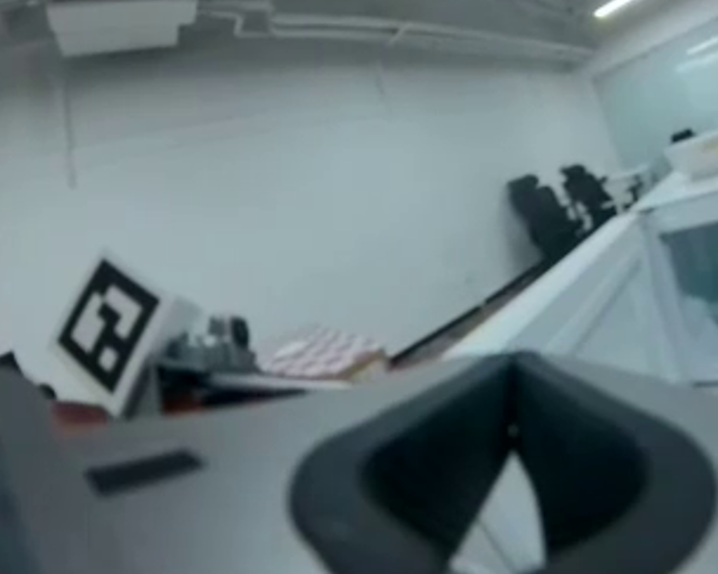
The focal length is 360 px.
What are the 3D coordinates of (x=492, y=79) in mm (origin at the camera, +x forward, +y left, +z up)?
(3622, -1485, 2514)

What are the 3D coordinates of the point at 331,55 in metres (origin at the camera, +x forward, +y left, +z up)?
(3.051, 0.405, 2.119)

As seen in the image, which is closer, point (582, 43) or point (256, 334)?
point (256, 334)

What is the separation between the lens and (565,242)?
2661mm

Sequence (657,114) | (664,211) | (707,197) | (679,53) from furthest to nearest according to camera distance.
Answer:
(657,114) → (679,53) → (664,211) → (707,197)

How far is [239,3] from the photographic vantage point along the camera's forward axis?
84.39 inches

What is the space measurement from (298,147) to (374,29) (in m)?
1.239

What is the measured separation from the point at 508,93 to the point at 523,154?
853 millimetres

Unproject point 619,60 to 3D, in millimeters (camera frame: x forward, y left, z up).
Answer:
(3558, -3721, 3334)

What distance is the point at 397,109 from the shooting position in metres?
3.253

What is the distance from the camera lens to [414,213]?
329.4 centimetres

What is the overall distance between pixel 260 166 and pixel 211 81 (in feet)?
2.753

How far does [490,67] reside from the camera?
11.903 feet

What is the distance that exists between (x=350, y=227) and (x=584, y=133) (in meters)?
3.820

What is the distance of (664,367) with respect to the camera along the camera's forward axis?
1.001ft

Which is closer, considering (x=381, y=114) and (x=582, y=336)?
(x=582, y=336)

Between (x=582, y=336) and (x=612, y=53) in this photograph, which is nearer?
(x=582, y=336)

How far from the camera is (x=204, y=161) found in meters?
2.786

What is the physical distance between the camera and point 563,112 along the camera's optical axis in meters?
3.995

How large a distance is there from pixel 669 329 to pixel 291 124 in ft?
10.389

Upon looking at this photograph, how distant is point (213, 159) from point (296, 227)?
0.835 m

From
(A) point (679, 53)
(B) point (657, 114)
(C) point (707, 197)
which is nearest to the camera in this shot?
(C) point (707, 197)

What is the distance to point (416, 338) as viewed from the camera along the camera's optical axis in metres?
3.294
